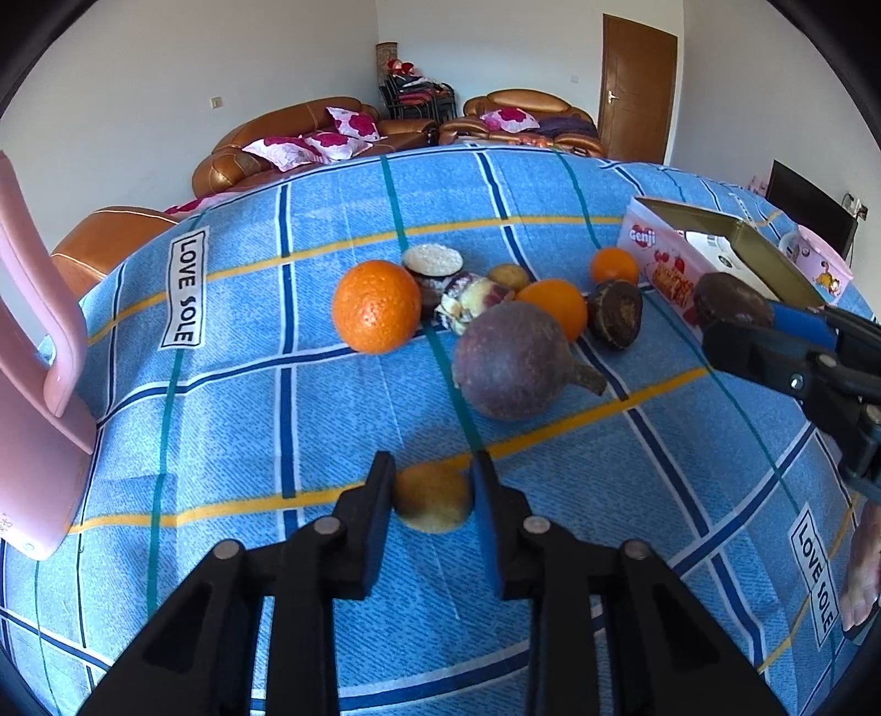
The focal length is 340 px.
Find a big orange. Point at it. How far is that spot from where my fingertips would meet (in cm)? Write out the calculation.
Where the fingertips would meet: pixel (430, 464), depth ≈ 13.1 cm
Big orange: pixel (378, 304), depth ≈ 14.5 cm
Forward = object depth - fingertip depth = 14.5 - 13.1 = 1.4 cm
Right of the fingertips ≈ -2.3 cm
Down from the fingertips ≈ -6.7 cm
Distance = √(forward² + right² + down²) = √(1.4² + (-2.3)² + (-6.7)²) = 7.2 cm
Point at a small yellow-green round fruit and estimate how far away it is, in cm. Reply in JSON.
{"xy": [433, 500], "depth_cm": 10.1}
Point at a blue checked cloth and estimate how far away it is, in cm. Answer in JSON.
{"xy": [240, 436], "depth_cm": 13.6}
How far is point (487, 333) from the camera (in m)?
0.120
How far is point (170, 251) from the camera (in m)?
0.185
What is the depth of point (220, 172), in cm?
149.4
